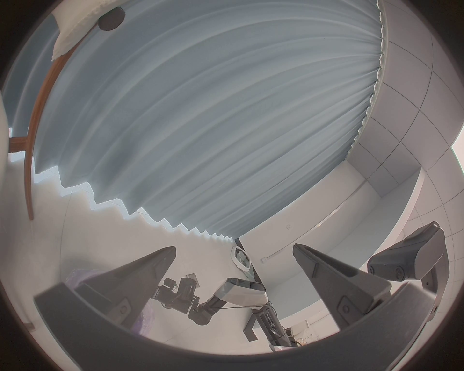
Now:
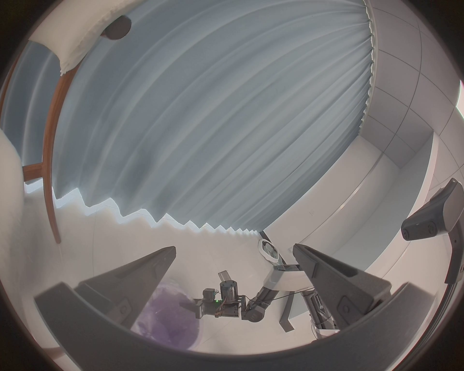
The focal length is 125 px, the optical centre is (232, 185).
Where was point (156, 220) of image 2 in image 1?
[130, 213]
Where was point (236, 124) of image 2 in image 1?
[225, 130]
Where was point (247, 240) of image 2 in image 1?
[220, 246]
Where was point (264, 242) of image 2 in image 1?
[237, 249]
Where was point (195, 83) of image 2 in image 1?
[192, 81]
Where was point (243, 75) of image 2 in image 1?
[241, 83]
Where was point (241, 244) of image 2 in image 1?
[214, 249]
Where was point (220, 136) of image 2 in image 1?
[207, 139]
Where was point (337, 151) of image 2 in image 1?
[321, 172]
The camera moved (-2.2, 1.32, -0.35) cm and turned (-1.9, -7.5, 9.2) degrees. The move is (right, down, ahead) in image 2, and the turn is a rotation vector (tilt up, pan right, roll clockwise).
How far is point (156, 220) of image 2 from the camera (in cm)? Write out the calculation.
In image 1: (130, 213)
Lens distortion: too large to triangulate
Depth ≈ 72.6 cm
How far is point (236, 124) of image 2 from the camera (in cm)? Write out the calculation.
In image 1: (225, 130)
Lens distortion: too large to triangulate
Depth ≈ 58.3 cm
